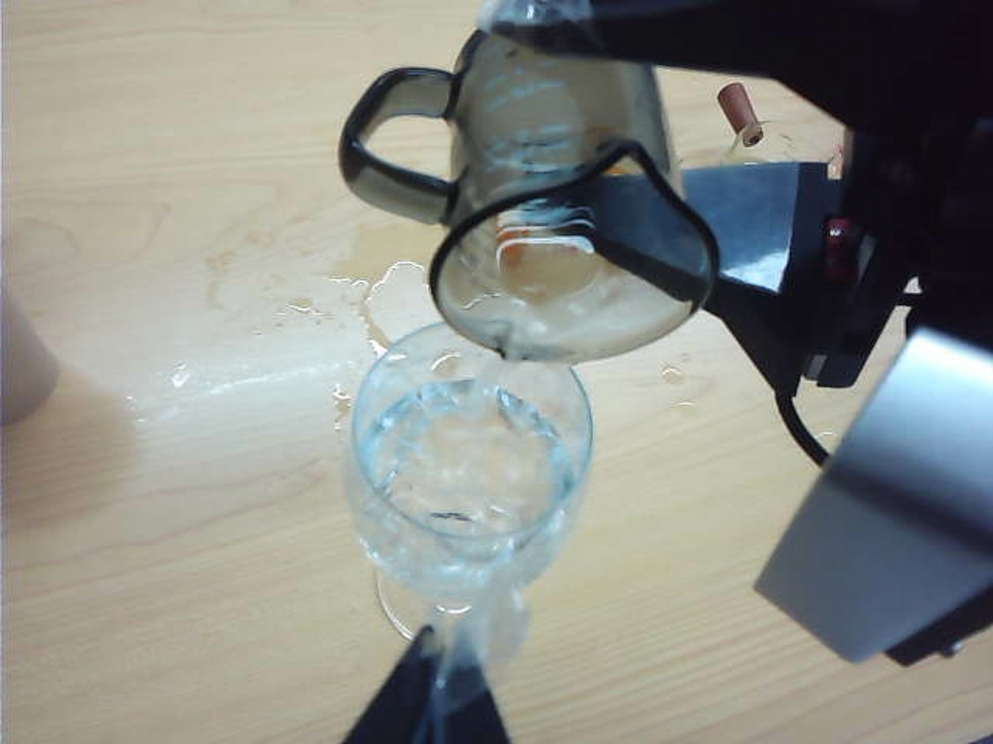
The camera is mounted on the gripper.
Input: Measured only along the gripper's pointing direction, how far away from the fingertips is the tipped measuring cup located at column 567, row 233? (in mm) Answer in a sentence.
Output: Depth-wise, along the approach, the tipped measuring cup located at column 567, row 233 lies in front of the fingers by 77 millimetres.
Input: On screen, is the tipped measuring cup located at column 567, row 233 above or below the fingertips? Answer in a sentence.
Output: In the image, the tipped measuring cup located at column 567, row 233 is above the fingertips.
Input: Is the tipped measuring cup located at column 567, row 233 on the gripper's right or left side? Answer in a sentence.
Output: With respect to the fingers, the tipped measuring cup located at column 567, row 233 is located on the right.
